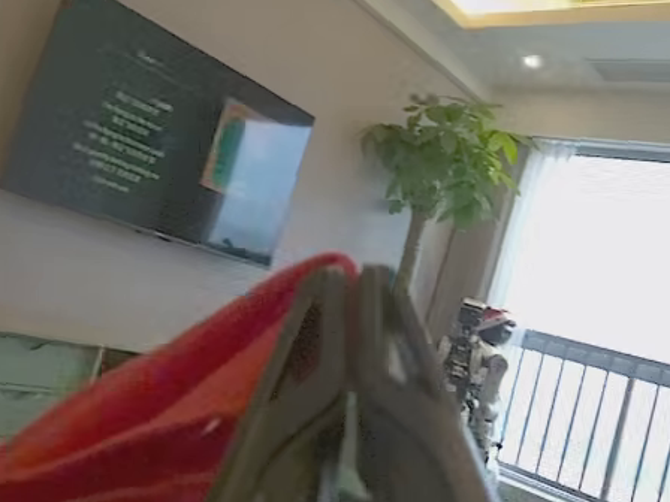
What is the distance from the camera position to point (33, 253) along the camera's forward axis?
7.514 ft

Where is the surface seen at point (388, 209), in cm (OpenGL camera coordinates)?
(24.5, 18.6, -336.9)

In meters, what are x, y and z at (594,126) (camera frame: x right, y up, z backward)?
(1.255, 0.600, -3.535)

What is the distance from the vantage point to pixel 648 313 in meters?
3.380

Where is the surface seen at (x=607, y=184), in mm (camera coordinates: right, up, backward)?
(1337, 324, -3613)

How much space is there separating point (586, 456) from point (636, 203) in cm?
116.9

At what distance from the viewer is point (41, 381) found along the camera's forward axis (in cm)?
211.5

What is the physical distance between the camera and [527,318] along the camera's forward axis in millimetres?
3719

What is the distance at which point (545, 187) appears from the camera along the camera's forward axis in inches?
150.03

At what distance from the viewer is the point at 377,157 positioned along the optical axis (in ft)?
10.655

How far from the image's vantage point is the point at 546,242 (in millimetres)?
3753

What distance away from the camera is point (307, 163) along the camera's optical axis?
9.722ft

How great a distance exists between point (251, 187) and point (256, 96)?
0.337m

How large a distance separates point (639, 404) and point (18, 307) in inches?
99.75

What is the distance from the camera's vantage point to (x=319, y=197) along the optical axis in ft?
10.057
